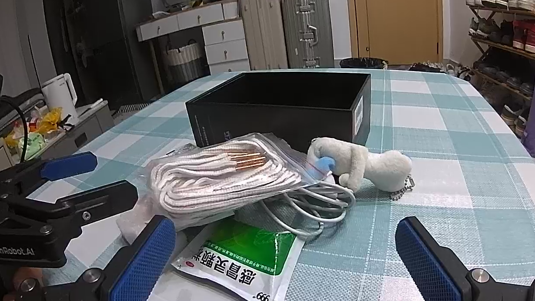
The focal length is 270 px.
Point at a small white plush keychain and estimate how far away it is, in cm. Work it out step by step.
Pixel: (387, 170)
Opposite edges: (356, 190), (365, 146)
Size in pixels = √((365 − 356)² + (190 − 146)²) = 45 px
Physical size ≈ 3.4 cm
Distance from the camera = focal length × physical size / size in pixels = 270 × 3.4 / 45 = 20.4 cm
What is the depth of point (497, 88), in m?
1.263
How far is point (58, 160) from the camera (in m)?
0.174
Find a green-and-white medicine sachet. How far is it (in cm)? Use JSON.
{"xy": [250, 261], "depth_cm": 16.3}
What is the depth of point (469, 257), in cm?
14.5
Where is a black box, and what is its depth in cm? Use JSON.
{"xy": [223, 119], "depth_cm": 26.1}
